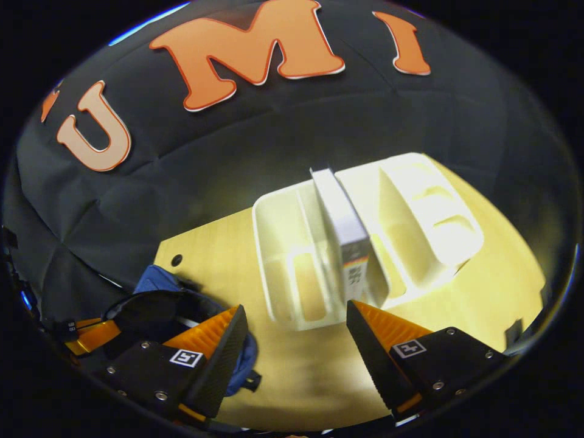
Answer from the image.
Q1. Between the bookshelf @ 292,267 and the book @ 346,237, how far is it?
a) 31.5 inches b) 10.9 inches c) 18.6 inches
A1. b

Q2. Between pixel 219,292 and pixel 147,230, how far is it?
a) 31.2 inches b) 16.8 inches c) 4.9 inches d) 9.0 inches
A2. b

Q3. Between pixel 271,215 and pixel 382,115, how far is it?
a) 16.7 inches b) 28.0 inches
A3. a

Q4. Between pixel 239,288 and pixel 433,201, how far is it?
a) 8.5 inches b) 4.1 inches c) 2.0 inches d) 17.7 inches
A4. d

